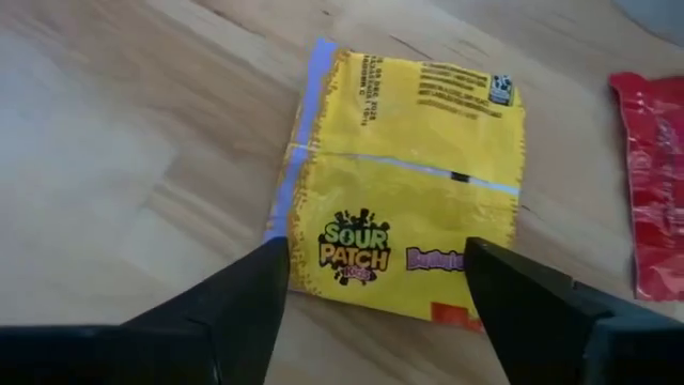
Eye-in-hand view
Input: Which direction, left or right in the image, do you nudge the yellow candy packet at pixel column 401, row 203 to move it nearer the red packet at pixel column 647, row 182?
Output: right
Input: If a crop box centered on the yellow candy packet at pixel column 401, row 203 were slid until it was centered on the red packet at pixel column 647, row 182, would it slide right or left?
Output: right
